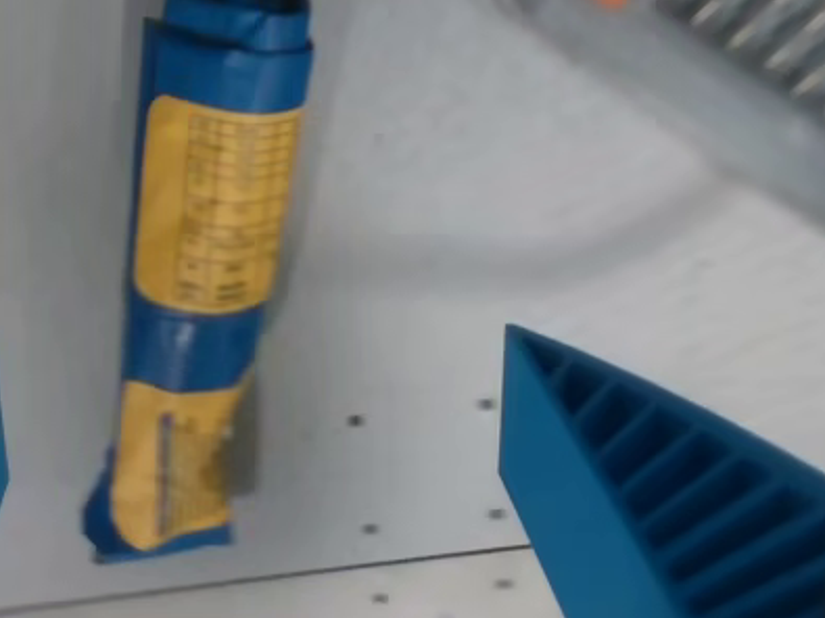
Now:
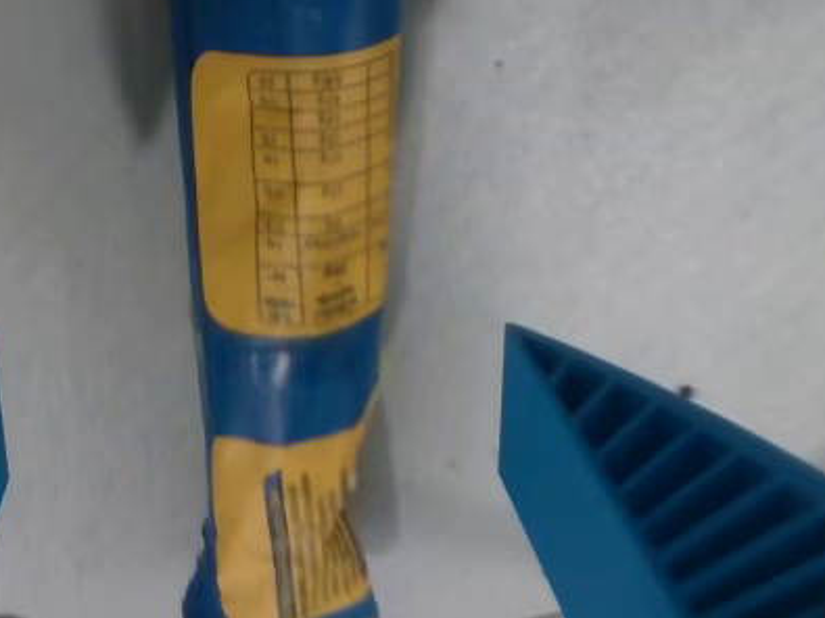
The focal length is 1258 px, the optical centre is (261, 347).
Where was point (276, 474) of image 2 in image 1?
[169, 415]
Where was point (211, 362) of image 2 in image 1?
[133, 324]
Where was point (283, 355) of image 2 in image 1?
[187, 325]
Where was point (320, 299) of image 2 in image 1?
[220, 287]
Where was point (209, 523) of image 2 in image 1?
[113, 446]
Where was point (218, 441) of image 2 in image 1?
[128, 384]
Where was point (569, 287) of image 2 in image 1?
[410, 309]
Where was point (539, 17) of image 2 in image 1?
[411, 107]
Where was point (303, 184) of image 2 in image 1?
[220, 202]
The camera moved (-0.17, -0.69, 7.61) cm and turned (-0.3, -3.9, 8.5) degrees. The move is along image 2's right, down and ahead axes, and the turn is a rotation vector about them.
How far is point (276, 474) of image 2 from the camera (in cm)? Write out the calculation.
Match in image 1: (169, 415)
Lens distortion: small
Corrected for the turn = (169, 415) rotated by (0.3, 3.9, -8.5) degrees = (265, 415)
Shift in y = 415 - 474 = -59 px
Pixels from centre = 415 - 347 = 68 px
Depth = (focal length * move down - pixels from centre * move ahead) / shift = (1258 * (-0.69) - 68 * 7.61) / (-59) = (-868.02 - 517.48) / (-59) = -1385.5 / (-59) = 23.5 cm
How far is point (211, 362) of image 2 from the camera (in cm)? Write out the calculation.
Match in image 1: (133, 324)
Lens distortion: small
Corrected for the turn = (133, 324) rotated by (0.3, 3.9, -8.5) degrees = (216, 330)
Shift in y = 330 - 362 = -32 px
Pixels from centre = 330 - 347 = -17 px
Depth = (focal length * move down - pixels from centre * move ahead) / shift = (1258 * (-0.69) - (-17) * 7.61) / (-32) = (-868.02 - (-129.37)) / (-32) = -738.65 / (-32) = 23.1 cm
